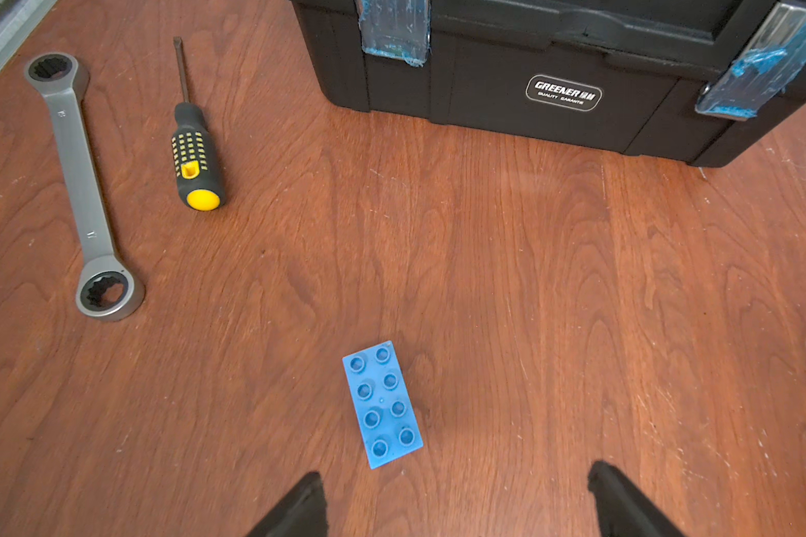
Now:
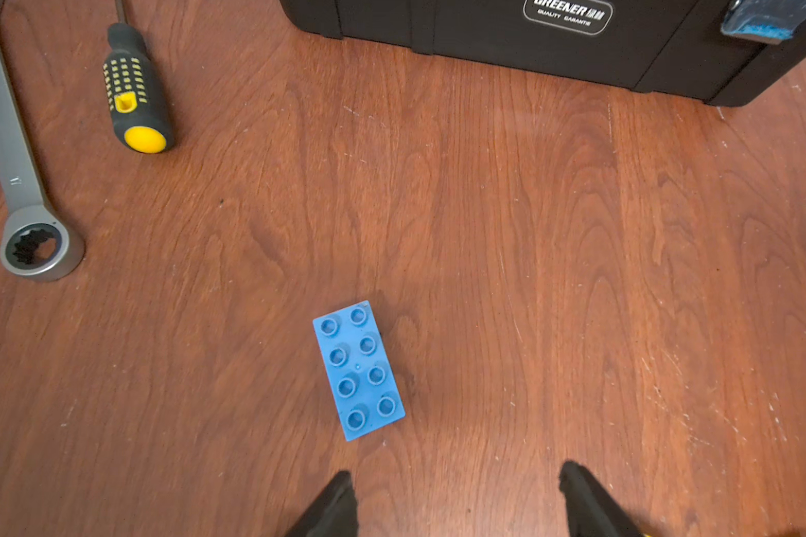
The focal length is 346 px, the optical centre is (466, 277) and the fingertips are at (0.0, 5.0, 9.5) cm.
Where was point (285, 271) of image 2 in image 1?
[317, 313]
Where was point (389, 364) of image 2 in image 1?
[409, 398]
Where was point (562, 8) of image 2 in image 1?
[558, 91]
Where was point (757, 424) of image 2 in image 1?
[747, 459]
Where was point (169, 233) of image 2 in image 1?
[217, 279]
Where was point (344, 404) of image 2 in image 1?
[369, 434]
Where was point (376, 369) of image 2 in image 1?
[398, 403]
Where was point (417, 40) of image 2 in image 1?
[434, 113]
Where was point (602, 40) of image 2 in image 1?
[594, 115]
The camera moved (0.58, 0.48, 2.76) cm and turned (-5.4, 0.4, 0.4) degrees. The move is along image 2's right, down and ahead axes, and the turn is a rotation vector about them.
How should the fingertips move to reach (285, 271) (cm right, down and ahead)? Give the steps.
Same point in image 1: (317, 313)
Lens distortion: small
With the camera's turn undone = (317, 313) rotated by (5.4, -0.4, -0.4) degrees = (315, 281)
Disparity in x = 315 - 285 = 30 px
Pixels from centre = 315 - 466 = -151 px
Depth = (focal length * move right - pixels from centre * move ahead) / disparity = (346 * 0.58 - (-151) * 2.76) / 30 = (200.68 - (-416.76)) / 30 = 617.44 / 30 = 20.6 cm
Right of the camera = (x - centre x) * depth / focal length = (285 - 466) * 20.6 / 346 = -10.8 cm
Down from the camera = (y - centre y) * depth / focal length = (271 - 277) * 20.6 / 346 = -0.4 cm
Offset = (right, down, depth) - fingertips = (-10.8, -0.4, 20.6) - (0.0, 5.0, 9.5) = (-10.8, -5.4, 11.1) cm
Between the fingers? no
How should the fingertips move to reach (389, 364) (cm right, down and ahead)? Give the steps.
Same point in image 1: (409, 398)
Lens distortion: small
With the camera's turn undone = (409, 398) rotated by (5.4, -0.4, -0.4) degrees = (409, 363)
Disparity in x = 409 - 389 = 20 px
Pixels from centre = 409 - 466 = -57 px
Depth = (focal length * move right - pixels from centre * move ahead) / disparity = (346 * 0.58 - (-57) * 2.76) / 20 = (200.68 - (-157.32)) / 20 = 358 / 20 = 17.9 cm
Right of the camera ~ -4.0 cm
Down from the camera ~ 4.2 cm
Offset = (right, down, depth) - fingertips = (-4.0, 4.2, 17.9) - (0.0, 5.0, 9.5) = (-4.0, -0.8, 8.4) cm
Between the fingers? no
